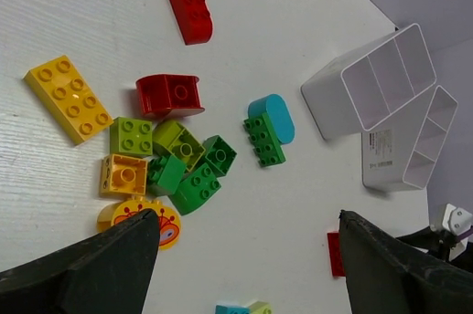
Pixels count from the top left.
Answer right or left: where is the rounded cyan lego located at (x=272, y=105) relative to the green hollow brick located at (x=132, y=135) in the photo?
right
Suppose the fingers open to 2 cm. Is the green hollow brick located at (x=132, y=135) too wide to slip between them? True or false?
true
